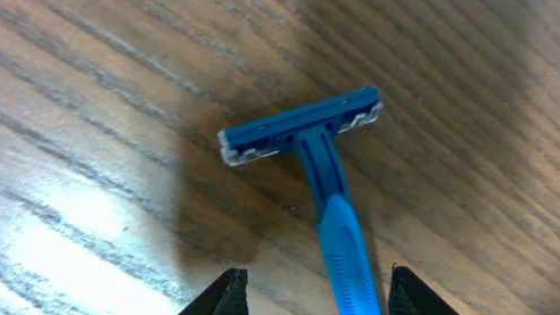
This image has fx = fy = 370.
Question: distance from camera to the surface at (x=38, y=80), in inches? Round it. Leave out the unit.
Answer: 4

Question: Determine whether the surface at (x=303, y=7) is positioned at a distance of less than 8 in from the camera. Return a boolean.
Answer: True

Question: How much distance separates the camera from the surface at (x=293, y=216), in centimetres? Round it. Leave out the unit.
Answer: 11

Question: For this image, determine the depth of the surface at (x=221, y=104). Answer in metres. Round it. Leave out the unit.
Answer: 0.10

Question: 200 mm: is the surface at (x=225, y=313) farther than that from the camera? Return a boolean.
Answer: False

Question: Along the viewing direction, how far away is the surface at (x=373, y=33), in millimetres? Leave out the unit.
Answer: 103

